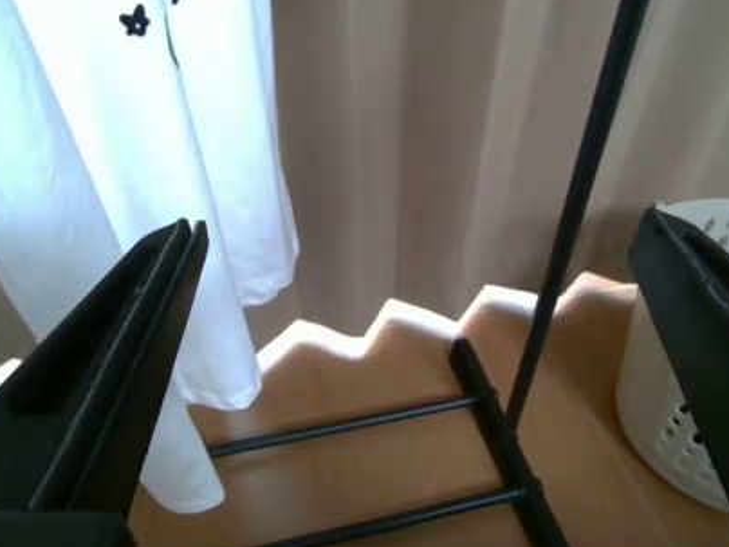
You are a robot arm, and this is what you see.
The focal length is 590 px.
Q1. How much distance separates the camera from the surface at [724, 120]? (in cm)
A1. ~92.4 centimetres.

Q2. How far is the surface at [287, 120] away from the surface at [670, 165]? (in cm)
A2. ~66.2 centimetres.

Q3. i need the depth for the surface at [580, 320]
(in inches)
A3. ~45.7 inches.

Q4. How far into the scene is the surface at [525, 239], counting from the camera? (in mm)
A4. ~1072 millimetres.

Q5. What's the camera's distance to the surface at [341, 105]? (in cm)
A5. ~71.9 centimetres.

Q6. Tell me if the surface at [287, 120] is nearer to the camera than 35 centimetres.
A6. Nope.

